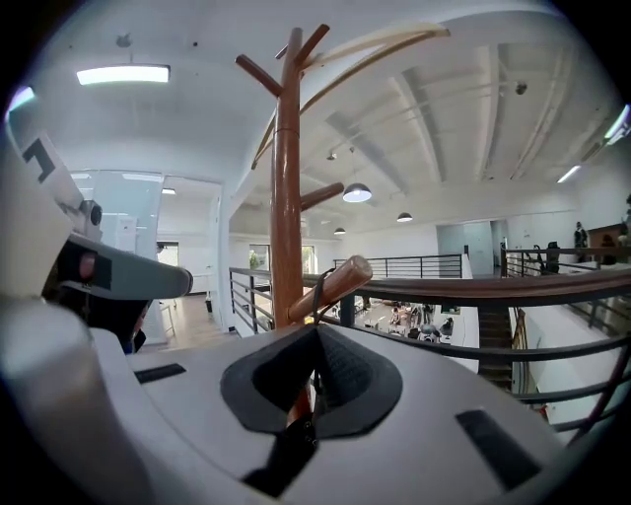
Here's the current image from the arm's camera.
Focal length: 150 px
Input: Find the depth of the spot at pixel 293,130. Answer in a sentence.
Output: I'd estimate 0.15 m.
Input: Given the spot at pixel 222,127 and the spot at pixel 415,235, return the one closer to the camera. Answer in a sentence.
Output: The spot at pixel 222,127 is closer to the camera.
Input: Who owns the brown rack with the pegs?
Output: I can't tell from the photo who owns the rack.
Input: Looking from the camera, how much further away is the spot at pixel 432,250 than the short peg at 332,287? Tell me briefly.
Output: Estimated 4.06 m.
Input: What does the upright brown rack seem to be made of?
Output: It seems to be made of wood.
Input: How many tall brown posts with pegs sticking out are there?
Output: There is one tall brown post with pegs.
